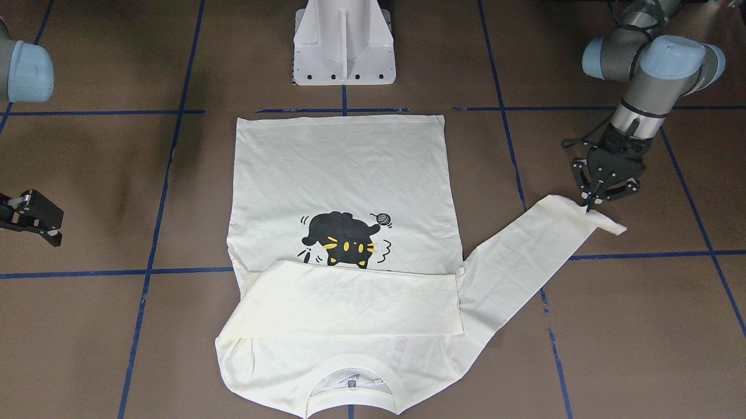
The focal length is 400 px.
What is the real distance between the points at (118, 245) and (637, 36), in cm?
109.6
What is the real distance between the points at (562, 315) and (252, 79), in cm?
90.3
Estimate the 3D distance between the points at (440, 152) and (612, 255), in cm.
43.8
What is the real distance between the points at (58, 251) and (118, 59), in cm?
51.5
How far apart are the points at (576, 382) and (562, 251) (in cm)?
26.1
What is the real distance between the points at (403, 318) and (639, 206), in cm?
60.9
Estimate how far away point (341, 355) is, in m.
0.756
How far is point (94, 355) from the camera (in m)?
0.740
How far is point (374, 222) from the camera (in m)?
0.869
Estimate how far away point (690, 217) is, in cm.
92.1
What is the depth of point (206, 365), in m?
0.746
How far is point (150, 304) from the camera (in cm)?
78.2
